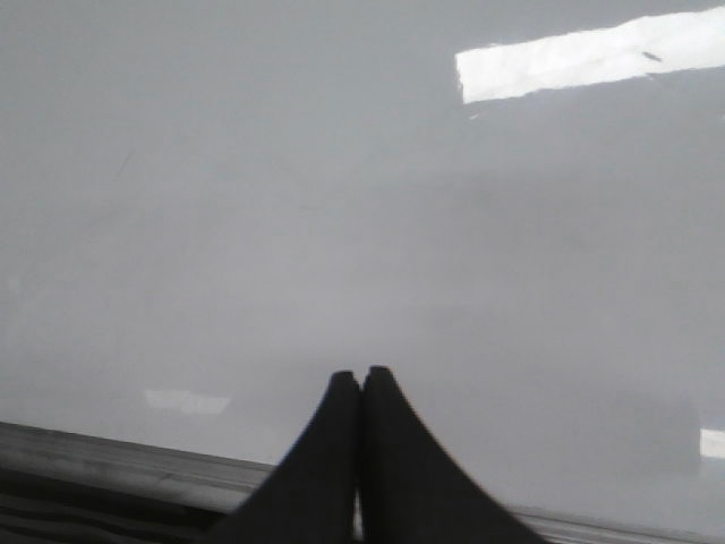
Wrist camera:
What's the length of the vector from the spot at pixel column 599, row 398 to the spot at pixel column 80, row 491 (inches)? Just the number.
8.8
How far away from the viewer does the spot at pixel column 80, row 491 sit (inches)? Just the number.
9.9
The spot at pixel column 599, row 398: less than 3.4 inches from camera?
No.
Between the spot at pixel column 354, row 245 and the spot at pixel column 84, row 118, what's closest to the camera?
spot at pixel column 354, row 245
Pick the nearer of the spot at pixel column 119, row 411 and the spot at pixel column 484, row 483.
spot at pixel column 484, row 483
